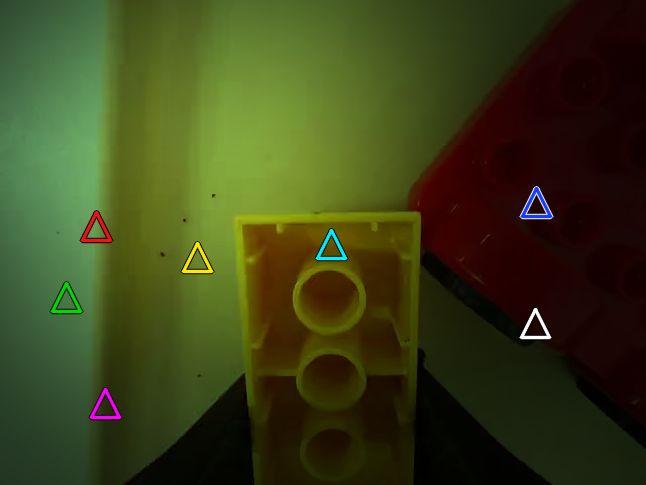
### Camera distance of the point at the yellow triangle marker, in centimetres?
9.3 centimeters.

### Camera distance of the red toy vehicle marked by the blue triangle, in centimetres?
6.9 centimeters.

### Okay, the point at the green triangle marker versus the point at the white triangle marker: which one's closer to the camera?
The point at the white triangle marker.

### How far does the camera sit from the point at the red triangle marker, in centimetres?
9.5 centimeters.

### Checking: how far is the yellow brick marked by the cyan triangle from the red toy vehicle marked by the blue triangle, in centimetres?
3.8 centimeters.

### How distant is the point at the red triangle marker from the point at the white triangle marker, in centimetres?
9.8 centimeters.

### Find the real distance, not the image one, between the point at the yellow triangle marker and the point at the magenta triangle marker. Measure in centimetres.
4.5 centimeters.

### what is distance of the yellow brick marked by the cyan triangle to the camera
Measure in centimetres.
7.9 centimeters.

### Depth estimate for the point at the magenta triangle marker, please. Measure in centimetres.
9.8 centimeters.

